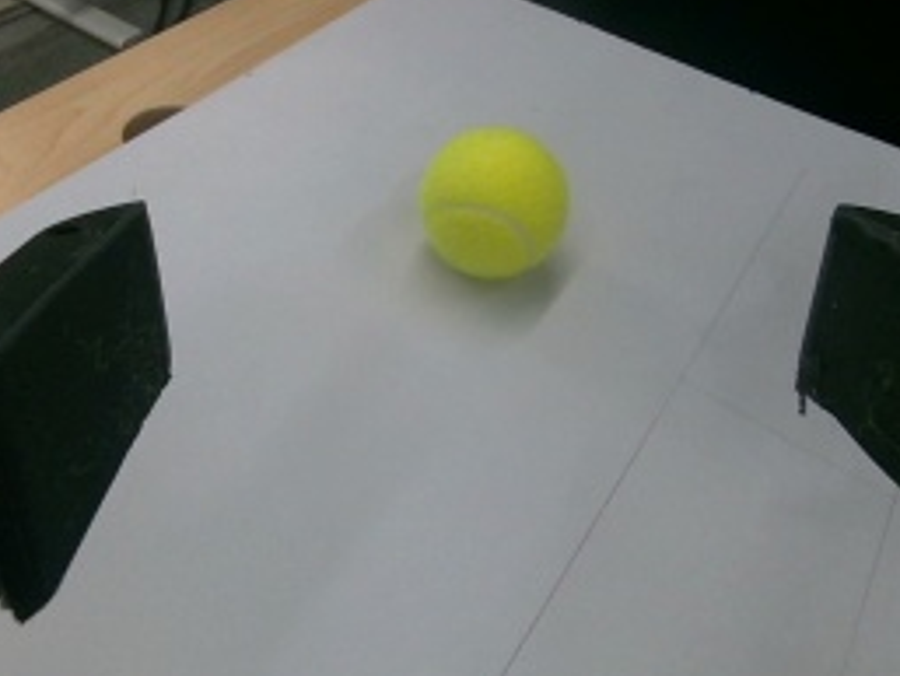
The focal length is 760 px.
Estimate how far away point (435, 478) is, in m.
0.28
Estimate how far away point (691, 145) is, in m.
0.45
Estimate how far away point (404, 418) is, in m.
0.30
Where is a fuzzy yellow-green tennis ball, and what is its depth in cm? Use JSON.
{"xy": [495, 176], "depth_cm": 31.3}
